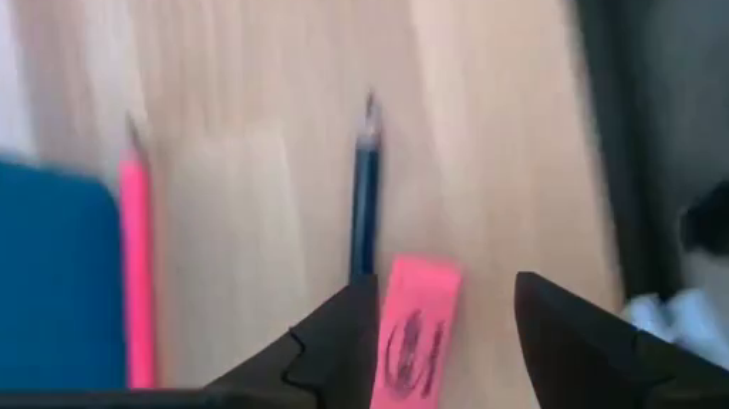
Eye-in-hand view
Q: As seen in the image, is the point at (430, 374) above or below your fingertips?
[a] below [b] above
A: a
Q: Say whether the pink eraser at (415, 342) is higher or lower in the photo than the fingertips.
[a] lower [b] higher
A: a
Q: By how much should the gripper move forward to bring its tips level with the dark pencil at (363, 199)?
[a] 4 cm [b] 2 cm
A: a
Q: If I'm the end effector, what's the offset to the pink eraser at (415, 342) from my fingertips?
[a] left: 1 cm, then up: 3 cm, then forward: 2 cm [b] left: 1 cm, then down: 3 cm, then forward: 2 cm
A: b
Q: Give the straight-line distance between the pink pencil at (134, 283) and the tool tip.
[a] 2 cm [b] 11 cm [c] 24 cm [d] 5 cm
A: b
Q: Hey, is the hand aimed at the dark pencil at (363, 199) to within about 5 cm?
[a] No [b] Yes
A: b
